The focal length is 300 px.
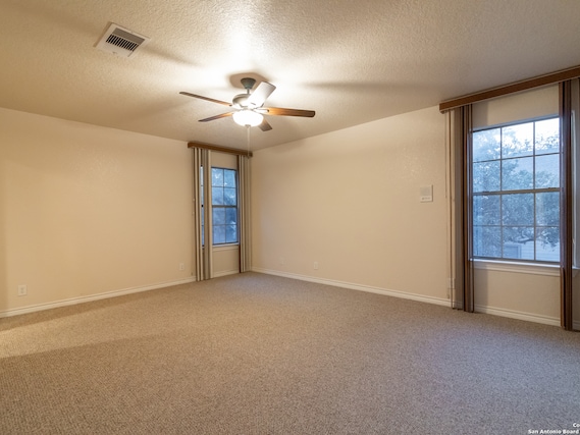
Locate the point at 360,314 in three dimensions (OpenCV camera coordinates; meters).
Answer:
(0.84, 1.15, 3.52)

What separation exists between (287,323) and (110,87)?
3.15m

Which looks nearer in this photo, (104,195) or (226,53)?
(226,53)

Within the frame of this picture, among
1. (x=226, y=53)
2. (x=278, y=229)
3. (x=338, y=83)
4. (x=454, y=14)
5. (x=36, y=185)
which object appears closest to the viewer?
(x=454, y=14)

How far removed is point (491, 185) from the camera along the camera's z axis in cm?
355

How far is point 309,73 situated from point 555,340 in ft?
11.1

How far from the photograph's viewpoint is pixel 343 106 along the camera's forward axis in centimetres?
378

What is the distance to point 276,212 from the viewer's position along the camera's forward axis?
5.85 metres

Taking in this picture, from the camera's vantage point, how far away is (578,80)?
2.87 m

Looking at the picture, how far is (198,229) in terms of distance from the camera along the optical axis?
542 cm

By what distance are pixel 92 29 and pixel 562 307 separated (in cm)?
482

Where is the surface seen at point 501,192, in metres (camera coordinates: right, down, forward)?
(2.48, -0.30, 3.47)

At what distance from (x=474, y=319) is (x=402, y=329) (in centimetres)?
94

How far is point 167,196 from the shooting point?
5144mm

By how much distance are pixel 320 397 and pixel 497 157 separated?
3.36 metres

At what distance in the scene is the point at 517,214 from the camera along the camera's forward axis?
3390 millimetres

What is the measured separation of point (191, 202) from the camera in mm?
5445

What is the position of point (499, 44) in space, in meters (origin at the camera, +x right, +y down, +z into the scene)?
(1.72, -1.42, 2.43)

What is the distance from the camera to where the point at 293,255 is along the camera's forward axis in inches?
220

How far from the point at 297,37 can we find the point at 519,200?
3.02 meters

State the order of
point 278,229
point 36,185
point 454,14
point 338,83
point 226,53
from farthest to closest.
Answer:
point 278,229
point 36,185
point 338,83
point 226,53
point 454,14

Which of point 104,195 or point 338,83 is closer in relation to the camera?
point 338,83

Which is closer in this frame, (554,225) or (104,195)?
(554,225)
